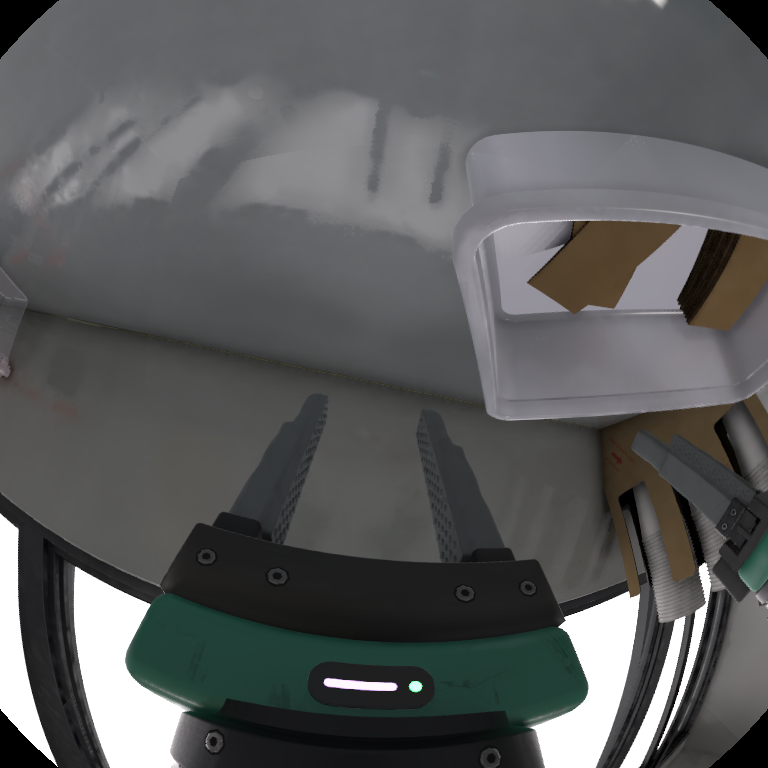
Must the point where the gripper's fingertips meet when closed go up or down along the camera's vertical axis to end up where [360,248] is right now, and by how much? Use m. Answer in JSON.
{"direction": "up", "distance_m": 0.110}

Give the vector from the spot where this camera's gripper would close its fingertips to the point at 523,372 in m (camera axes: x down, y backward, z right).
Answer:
(-0.027, -0.053, 0.115)

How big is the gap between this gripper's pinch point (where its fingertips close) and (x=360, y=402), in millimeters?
217

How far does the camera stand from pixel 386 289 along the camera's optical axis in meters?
0.230

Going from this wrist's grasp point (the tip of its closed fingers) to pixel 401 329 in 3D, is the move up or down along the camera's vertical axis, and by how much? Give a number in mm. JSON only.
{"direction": "up", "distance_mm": 68}

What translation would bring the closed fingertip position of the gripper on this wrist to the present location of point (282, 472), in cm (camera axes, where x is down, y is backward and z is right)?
(1.1, 7.4, -2.7)

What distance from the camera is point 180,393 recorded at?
323 millimetres

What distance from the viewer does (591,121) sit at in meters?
0.082

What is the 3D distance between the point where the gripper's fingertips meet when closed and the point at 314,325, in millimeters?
155

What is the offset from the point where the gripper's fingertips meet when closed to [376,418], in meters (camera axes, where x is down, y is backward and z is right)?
(0.026, -0.214, -0.004)

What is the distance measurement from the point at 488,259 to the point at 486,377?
0.085 meters

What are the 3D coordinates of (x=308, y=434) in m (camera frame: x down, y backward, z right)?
(0.021, -0.120, -0.031)

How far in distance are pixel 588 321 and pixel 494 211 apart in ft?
0.671

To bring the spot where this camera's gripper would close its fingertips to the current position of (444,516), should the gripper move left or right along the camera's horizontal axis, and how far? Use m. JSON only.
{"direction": "right", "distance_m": 0.026}

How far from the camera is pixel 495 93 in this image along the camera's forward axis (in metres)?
0.085

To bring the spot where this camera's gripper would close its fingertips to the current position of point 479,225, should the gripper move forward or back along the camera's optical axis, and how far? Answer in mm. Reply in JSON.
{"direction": "back", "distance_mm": 94}

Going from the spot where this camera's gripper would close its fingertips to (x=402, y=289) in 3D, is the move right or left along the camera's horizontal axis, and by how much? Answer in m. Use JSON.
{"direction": "right", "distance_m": 0.020}

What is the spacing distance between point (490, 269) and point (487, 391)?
87mm

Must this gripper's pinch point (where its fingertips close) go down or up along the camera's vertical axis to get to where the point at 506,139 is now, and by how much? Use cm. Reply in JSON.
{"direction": "up", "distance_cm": 12.7}

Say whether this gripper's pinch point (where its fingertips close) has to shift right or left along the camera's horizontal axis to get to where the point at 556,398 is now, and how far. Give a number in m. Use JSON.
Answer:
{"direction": "right", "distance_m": 0.135}
